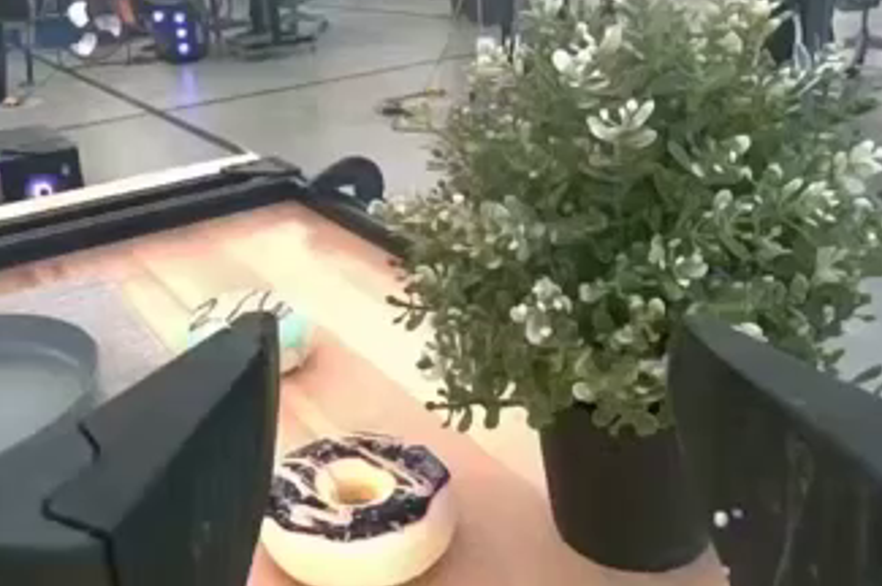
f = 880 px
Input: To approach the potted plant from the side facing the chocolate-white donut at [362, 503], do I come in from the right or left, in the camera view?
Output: left
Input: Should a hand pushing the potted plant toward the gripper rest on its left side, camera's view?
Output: no
